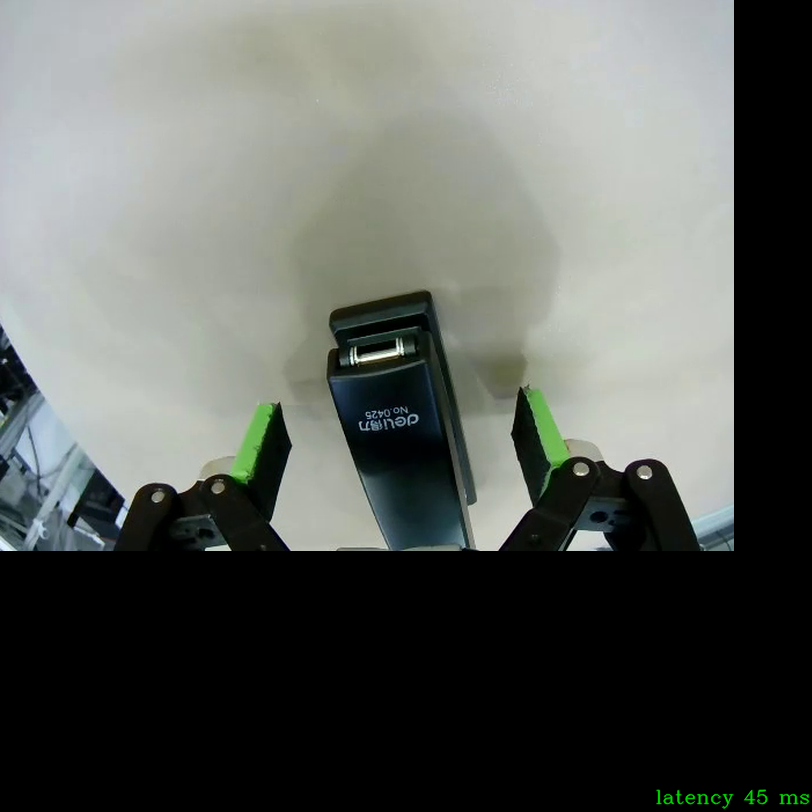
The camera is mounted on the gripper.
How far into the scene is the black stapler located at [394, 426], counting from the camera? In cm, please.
10.6 centimeters

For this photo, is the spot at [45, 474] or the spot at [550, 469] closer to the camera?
the spot at [550, 469]

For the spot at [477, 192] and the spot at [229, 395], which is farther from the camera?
the spot at [229, 395]

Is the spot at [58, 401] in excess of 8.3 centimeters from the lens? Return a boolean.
true

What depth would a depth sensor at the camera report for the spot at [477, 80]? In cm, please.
9.8 centimeters

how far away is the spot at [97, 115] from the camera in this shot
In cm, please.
10.7 centimeters

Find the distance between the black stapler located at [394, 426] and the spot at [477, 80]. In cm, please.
9.3 centimeters

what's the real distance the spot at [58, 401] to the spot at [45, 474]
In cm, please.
186.7 centimeters

